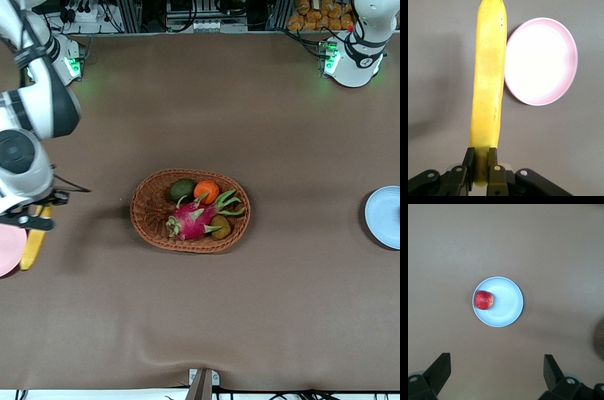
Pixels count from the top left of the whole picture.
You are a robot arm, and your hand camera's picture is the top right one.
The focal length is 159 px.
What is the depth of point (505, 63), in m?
0.34
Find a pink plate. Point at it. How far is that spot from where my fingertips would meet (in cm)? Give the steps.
Where the fingertips would meet: at (481, 156), depth: about 16.4 cm
Pink plate: at (542, 61), depth: about 37.8 cm
Ahead = object depth - fingertip depth = 37.8 - 16.4 = 21.4 cm
Right of the fingertips: about 13.1 cm
Down from the fingertips: about -14.8 cm
Straight-line distance = sqrt(ahead^2 + right^2 + down^2) = sqrt(21.4^2 + 13.1^2 + (-14.8)^2) = 29.1 cm
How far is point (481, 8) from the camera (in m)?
0.14
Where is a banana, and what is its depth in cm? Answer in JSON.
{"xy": [487, 86], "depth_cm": 14.1}
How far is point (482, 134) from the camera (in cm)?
15.0
